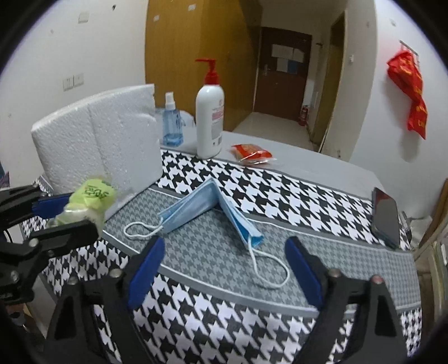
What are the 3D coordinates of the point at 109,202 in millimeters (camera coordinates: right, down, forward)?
(-87, 9, 109)

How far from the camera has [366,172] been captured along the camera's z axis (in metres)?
0.360

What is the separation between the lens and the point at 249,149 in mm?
338

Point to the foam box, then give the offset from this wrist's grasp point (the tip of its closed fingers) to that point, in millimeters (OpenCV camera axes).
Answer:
(97, 148), offset (-150, -86, 29)

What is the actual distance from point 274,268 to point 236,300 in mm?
56

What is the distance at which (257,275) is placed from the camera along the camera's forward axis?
0.156 m

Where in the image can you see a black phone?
(386, 219)

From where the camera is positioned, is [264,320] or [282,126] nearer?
[264,320]

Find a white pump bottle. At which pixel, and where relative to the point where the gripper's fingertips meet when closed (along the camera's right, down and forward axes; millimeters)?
(210, 117), offset (-27, -167, 159)

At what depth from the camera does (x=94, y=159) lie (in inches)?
6.20

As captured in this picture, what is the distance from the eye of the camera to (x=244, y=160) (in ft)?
1.045

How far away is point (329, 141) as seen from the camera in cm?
156.1

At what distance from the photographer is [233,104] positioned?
2169 mm

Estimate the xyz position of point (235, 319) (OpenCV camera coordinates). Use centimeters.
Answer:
(1.0, 12.1, 12.9)

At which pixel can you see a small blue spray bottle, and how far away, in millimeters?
(171, 123), 354 millimeters

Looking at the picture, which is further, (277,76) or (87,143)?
(277,76)

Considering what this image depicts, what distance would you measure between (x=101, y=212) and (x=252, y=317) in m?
0.160

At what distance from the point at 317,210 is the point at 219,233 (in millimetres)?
160

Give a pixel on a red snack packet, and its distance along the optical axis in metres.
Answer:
(251, 154), 0.317 metres

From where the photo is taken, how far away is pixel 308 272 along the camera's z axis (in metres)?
0.069

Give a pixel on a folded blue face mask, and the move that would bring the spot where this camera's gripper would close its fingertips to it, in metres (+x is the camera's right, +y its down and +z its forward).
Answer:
(198, 201), offset (-0.033, -0.023, 0.083)

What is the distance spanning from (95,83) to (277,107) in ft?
11.134

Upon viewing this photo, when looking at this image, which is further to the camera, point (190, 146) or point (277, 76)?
point (277, 76)
